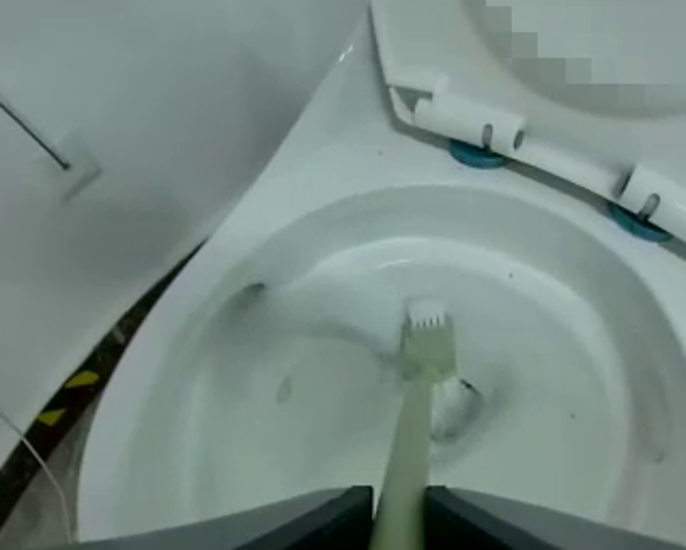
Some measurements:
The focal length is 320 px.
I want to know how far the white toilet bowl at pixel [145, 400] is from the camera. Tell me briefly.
I'd estimate 17 cm.
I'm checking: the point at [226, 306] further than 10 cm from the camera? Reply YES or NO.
YES
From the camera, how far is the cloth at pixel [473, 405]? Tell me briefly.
This photo doesn't show any cloth.
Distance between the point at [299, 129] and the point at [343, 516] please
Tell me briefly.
Best guess: 28 cm.
